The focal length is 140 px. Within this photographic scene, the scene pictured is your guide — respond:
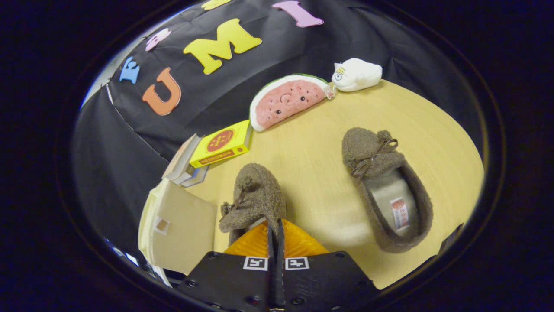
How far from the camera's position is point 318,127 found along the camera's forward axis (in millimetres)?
363

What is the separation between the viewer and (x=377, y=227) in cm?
14.1

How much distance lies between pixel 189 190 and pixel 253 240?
563 mm

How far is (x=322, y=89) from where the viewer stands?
388mm

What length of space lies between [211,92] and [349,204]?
82.1 cm

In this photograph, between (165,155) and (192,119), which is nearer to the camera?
(192,119)

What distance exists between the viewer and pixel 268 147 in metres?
0.413

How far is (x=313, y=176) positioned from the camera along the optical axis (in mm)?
269

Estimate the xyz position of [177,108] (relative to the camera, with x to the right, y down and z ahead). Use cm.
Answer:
(-65.2, -35.6, 63.6)

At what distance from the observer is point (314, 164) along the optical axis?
288mm

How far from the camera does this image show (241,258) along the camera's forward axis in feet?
0.205

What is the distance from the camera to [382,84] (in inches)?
13.76

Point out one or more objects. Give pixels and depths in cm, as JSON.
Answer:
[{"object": "white plush", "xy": [357, 74], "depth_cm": 31.5}, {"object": "yellow carton", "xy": [221, 144], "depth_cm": 48.6}, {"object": "round wooden table", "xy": [311, 143], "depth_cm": 33.6}, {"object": "watermelon-slice plush", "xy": [288, 100], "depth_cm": 40.6}, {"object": "cream storage box", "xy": [179, 225], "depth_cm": 20.5}]

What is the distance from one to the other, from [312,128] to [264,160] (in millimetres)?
169

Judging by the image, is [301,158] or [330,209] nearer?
[330,209]

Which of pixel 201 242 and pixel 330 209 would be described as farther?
pixel 201 242

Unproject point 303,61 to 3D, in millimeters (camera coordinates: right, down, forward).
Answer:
(113, -565, 535)

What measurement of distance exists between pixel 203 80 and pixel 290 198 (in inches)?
30.95
